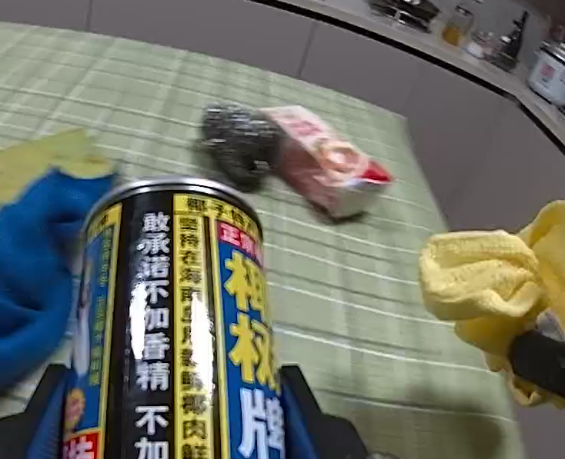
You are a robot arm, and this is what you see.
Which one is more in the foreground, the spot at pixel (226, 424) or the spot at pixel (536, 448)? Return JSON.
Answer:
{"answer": "spot at pixel (226, 424)"}
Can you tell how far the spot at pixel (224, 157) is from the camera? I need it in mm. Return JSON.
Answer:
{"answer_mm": 321}
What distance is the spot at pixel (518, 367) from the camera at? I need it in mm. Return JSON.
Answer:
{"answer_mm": 162}
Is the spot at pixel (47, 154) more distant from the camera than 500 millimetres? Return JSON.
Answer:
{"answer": false}
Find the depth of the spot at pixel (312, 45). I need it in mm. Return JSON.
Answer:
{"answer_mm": 1560}
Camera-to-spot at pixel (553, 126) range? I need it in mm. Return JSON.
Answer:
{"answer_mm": 1446}
